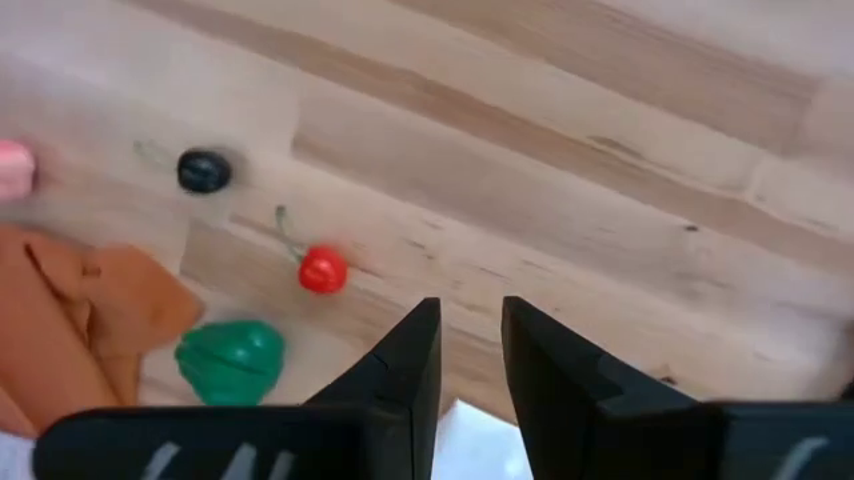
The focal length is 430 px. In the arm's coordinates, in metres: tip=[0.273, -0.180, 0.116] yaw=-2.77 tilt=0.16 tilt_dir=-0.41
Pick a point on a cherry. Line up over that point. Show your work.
Cherry: at (322, 271)
Where the gripper would land: (483, 218)
Error right in the image: about -0.082 m
Error up in the image: about -0.027 m
Image right, in the arm's axes = (cos(yaw), sin(yaw)) = (cos(-2.77), sin(-2.77)) = (-0.932, -0.363)
Image up, in the arm's axes = (-sin(yaw), cos(yaw)) = (0.363, -0.932)
Move = error right * image right + error up * image up = -0.082 * (-0.932, -0.363) + (-0.027) * (0.363, -0.932) = (0.067, 0.055) m
New position = tip + move = (0.273, -0.180) + (0.067, 0.055) = (0.340, -0.125) m
Distance to move = sqrt(0.067^2 + 0.055^2) = 0.087 m
Lined up to begin with (within 0.02 m)? 0.087 >= 0.02, so no
